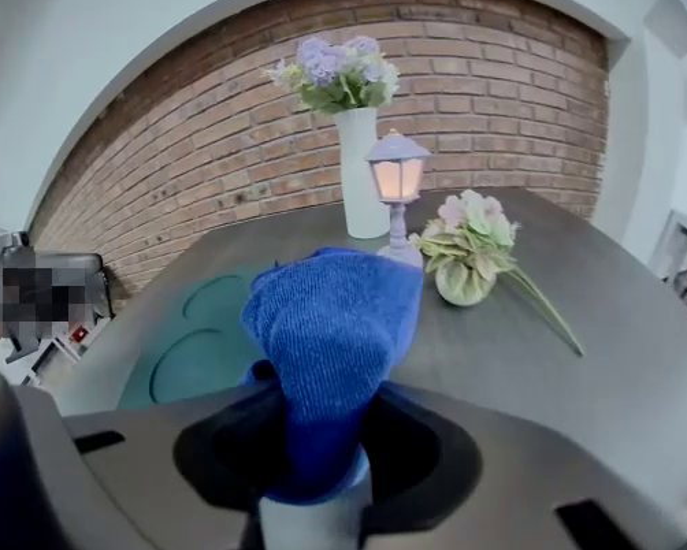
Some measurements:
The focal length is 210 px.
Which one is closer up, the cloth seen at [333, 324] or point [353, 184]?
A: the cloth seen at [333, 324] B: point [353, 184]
A
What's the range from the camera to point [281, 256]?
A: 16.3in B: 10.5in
A
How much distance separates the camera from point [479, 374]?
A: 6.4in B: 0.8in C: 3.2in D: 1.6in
A
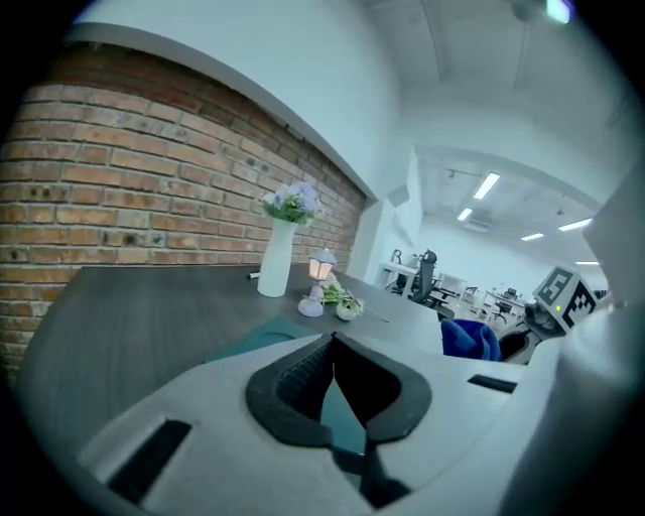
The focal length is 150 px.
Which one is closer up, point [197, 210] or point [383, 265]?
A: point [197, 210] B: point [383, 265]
A
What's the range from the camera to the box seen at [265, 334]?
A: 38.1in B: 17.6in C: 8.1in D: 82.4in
C
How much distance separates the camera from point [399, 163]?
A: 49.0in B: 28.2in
A
